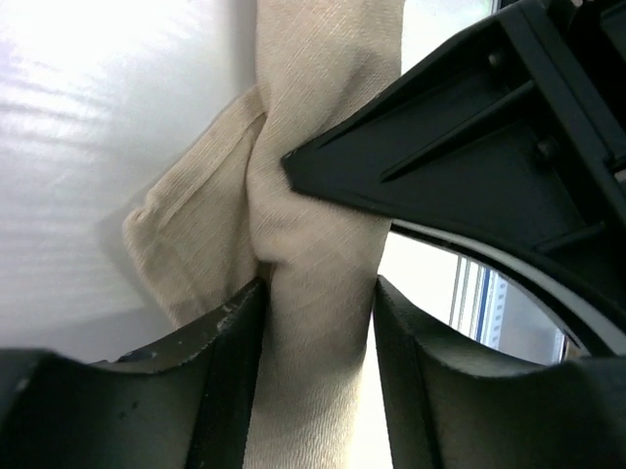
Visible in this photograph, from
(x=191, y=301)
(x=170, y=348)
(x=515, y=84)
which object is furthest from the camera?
(x=191, y=301)

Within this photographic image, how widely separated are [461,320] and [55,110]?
305 mm

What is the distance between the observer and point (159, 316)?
0.121 metres

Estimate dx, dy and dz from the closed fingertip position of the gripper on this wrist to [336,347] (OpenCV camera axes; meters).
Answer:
(0.008, 0.019, -0.019)

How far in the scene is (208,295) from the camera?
13.2 cm

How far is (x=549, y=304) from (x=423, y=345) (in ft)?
0.195

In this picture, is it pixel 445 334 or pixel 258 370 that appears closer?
pixel 445 334

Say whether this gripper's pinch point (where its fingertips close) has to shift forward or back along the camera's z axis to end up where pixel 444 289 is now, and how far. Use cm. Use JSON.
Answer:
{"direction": "forward", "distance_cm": 13.7}

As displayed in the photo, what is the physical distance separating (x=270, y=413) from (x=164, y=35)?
13.0cm

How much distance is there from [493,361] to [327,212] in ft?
0.224

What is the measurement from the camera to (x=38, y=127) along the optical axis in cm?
9.1

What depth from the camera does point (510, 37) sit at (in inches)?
3.83

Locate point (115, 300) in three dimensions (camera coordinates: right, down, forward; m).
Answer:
(-0.059, 0.019, 0.110)

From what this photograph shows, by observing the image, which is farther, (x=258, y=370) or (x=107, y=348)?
(x=258, y=370)

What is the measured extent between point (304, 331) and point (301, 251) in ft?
0.091

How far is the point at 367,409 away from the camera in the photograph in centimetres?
22.6

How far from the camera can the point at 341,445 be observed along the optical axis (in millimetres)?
143

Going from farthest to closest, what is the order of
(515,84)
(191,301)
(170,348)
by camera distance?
(191,301) → (515,84) → (170,348)

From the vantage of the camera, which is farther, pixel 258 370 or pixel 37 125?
pixel 258 370

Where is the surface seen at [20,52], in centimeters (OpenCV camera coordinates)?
(-6.9, -4.2, 8.7)

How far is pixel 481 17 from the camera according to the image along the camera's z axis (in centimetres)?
27.8

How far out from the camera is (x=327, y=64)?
0.394 feet

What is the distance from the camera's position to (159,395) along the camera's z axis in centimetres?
5.6

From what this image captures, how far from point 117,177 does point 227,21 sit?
6.3 cm

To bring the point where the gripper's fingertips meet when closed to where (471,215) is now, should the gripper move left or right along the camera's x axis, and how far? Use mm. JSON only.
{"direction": "right", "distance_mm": 44}

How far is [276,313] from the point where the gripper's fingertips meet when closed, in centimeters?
2.1

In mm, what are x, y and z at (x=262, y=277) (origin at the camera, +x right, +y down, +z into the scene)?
(-21, 16, 143)
